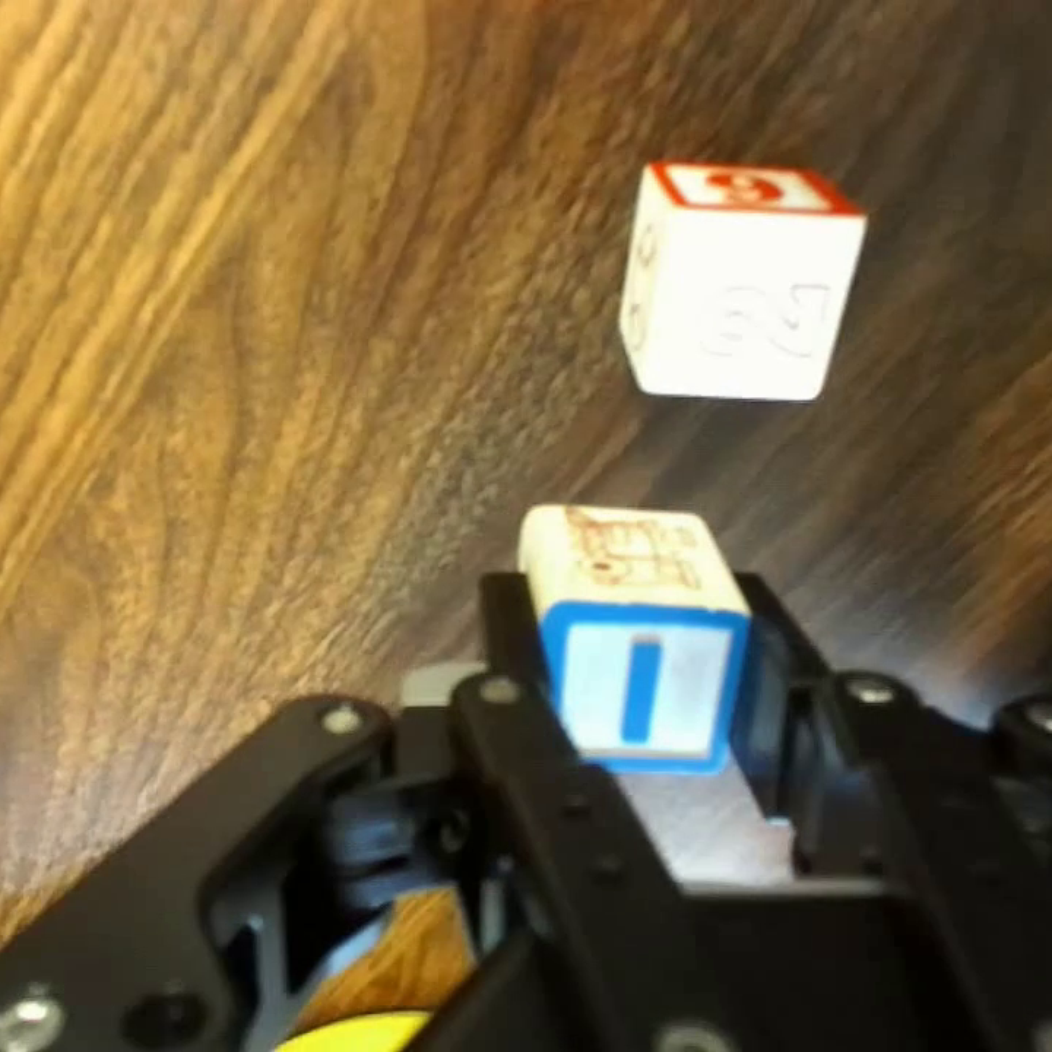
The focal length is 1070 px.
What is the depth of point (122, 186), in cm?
18.9
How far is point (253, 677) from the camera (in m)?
0.250
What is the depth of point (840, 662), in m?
0.247
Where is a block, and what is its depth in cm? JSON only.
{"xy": [748, 231], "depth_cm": 16.3}
